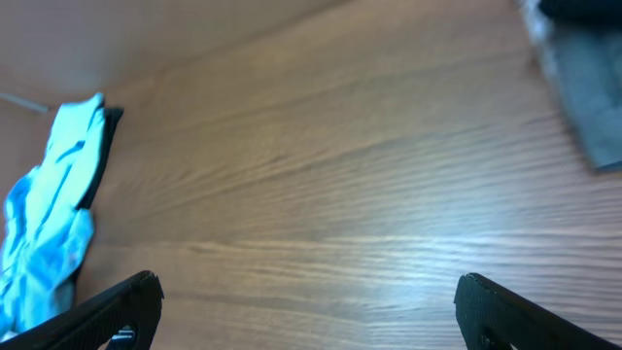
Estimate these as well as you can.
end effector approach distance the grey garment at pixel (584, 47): 23.4 centimetres
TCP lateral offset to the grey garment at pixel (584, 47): right 24.8 centimetres
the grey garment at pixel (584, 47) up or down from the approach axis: up
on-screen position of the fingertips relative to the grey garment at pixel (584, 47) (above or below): below
